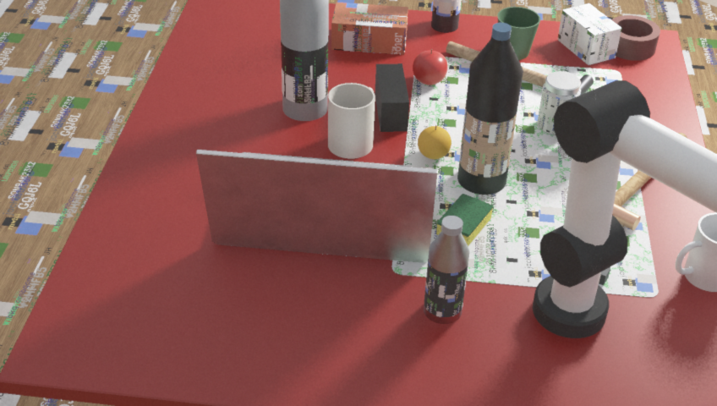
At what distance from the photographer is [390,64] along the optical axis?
199.0 cm

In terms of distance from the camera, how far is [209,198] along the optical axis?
5.180 feet

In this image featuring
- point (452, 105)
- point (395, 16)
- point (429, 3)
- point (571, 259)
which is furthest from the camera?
point (429, 3)

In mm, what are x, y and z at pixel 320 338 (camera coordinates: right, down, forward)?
(-58, 203, 1524)

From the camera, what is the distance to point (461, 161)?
5.858 feet

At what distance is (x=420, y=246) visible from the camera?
5.313ft

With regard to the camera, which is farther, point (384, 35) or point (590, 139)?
point (384, 35)

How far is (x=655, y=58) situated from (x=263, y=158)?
1046 mm

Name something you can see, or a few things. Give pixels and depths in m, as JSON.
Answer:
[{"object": "sponge", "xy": [470, 216], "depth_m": 1.701}, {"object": "jar", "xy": [555, 96], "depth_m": 1.878}]

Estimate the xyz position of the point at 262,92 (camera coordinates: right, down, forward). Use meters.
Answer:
(-0.191, -0.219, 2.022)

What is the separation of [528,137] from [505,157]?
19.2 cm

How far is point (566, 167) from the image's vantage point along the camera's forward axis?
1858 millimetres

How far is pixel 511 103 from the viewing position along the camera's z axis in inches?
66.06

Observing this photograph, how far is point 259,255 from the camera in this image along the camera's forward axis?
165.9 centimetres

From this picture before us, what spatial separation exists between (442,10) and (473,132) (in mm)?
549

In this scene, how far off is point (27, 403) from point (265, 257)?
1.225 metres

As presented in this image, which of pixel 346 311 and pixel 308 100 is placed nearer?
pixel 346 311

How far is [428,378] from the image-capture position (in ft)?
4.822
